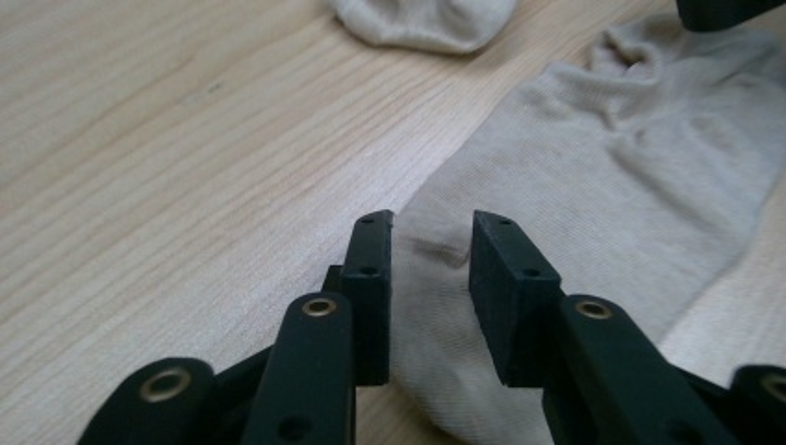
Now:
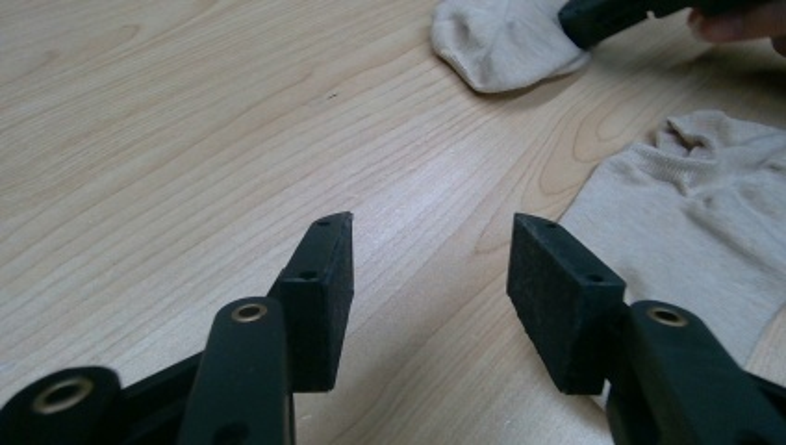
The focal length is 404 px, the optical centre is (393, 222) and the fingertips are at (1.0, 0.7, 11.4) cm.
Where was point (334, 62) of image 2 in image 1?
[225, 37]
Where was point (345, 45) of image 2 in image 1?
[242, 13]
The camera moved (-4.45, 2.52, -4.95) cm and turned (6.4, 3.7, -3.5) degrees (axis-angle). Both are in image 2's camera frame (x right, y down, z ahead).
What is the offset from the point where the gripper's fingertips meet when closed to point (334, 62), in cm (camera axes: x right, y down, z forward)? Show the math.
In image 1: (225, 37)
Lens distortion: small
Without the rotation = (225, 37) rotated by (-6.4, -3.7, 3.5) degrees = (212, 75)
Disparity in x = 212 − 334 = -122 px
Pixels from centre = 212 − 393 = -181 px
Depth = (focal length × move right − pixels from centre × move ahead) / disparity = (404 × (-4.45) − (-181) × (-4.95)) / (-122) = (-1797.8 − 895.95) / (-122) = -2693.75 / (-122) = 22.1 cm
Right of the camera ≈ -3.2 cm
Down from the camera ≈ -8.9 cm
Offset = (right, down, depth) − fingertips = (-3.2, -8.9, 22.1) − (1.0, 0.7, 11.4) = (-4.2, -9.6, 10.7) cm
Between the fingers? no
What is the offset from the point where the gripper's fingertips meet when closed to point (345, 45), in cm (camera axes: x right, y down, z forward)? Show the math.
In image 1: (242, 13)
Lens distortion: small
Without the rotation = (242, 13) rotated by (-6.4, -3.7, 3.5) degrees = (232, 54)
Disparity in x = 232 − 345 = -113 px
Pixels from centre = 232 − 393 = -161 px
Depth = (focal length × move right − pixels from centre × move ahead) / disparity = (404 × (-4.45) − (-161) × (-4.95)) / (-113) = (-1797.8 − 796.95) / (-113) = -2594.75 / (-113) = 23.0 cm
Right of the camera = (x − centre x) × depth / focal length = (345 − 393) × 23.0 / 404 = -2.7 cm
Down from the camera = (y − centre y) × depth / focal length = (45 − 222) × 23.0 / 404 = -10.1 cm
Offset = (right, down, depth) − fingertips = (-2.7, -10.1, 23.0) − (1.0, 0.7, 11.4) = (-3.7, -10.8, 11.6) cm
Between the fingers? no
